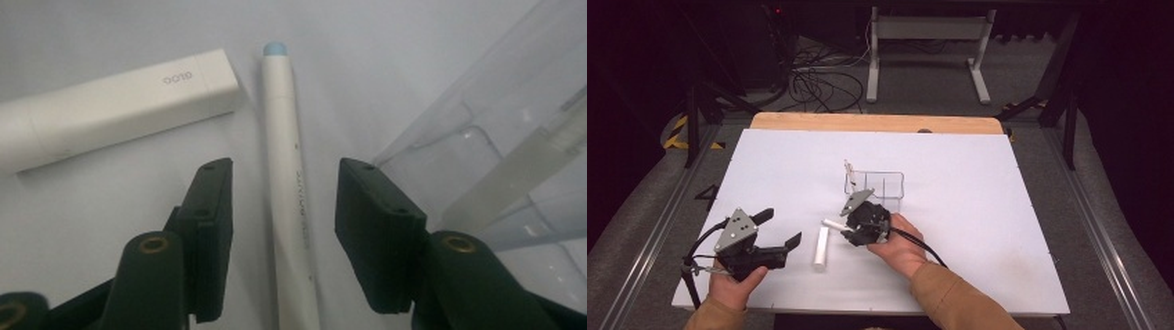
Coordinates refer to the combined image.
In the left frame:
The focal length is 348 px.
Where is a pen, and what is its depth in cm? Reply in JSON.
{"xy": [290, 212], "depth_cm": 12.1}
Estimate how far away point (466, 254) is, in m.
0.06
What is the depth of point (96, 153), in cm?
13.4
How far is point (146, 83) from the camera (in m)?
0.12
